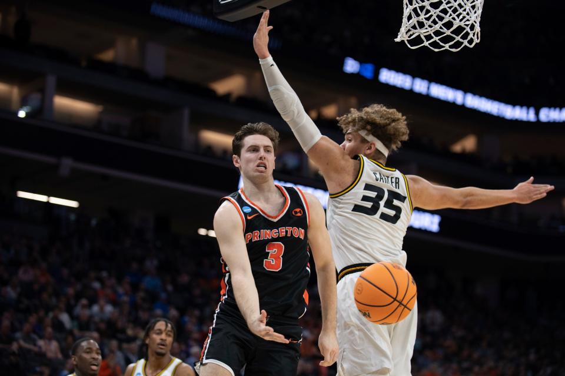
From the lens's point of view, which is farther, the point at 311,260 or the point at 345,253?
the point at 311,260

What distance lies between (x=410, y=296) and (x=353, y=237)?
706mm

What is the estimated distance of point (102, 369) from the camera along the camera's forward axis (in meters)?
11.8

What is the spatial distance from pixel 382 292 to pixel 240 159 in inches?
50.8

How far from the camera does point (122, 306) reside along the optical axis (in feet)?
56.7

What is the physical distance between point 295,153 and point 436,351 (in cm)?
1200

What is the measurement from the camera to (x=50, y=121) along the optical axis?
76.1 feet

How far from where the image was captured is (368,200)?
577cm

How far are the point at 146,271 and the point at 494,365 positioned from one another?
11720mm

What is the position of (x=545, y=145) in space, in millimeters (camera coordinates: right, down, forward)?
(13532, -2167, 40438)

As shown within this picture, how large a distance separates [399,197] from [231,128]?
2659 centimetres

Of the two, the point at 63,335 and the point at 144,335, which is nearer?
the point at 144,335

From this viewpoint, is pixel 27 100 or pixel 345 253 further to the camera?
pixel 27 100

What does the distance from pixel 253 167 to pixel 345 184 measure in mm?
950

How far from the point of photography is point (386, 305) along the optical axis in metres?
5.22

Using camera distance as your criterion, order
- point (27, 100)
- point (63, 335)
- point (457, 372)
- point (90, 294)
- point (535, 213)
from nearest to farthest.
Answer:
1. point (63, 335)
2. point (90, 294)
3. point (457, 372)
4. point (27, 100)
5. point (535, 213)

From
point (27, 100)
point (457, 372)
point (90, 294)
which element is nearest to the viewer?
point (90, 294)

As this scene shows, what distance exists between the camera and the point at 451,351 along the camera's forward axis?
25312 millimetres

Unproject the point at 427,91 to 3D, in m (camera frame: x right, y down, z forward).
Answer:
(6.30, -4.21, 34.12)

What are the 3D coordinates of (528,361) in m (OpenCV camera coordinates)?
(8.54, 6.01, 27.22)

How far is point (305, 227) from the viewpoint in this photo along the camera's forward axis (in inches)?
201

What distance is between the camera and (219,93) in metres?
34.4

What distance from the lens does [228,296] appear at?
5.00 meters
